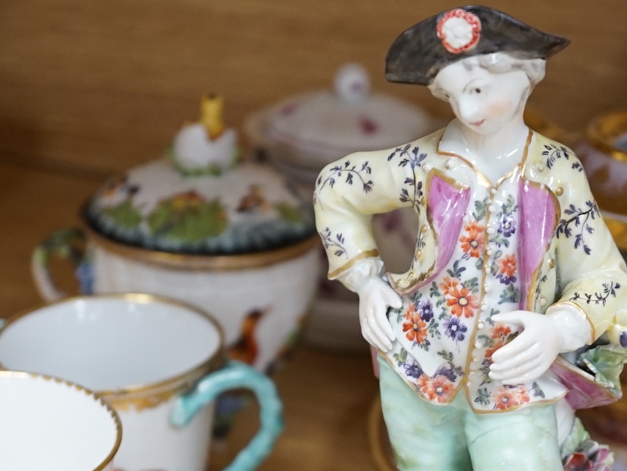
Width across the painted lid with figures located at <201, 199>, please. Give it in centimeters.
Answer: 6.4
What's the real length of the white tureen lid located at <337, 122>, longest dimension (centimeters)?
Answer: 5.8
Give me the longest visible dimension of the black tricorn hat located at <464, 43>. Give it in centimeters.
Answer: 3.8
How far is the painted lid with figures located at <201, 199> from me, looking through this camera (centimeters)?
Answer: 69.4
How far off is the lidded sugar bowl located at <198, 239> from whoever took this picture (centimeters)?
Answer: 68.6
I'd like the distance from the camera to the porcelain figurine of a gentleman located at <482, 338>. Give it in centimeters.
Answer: 53.6
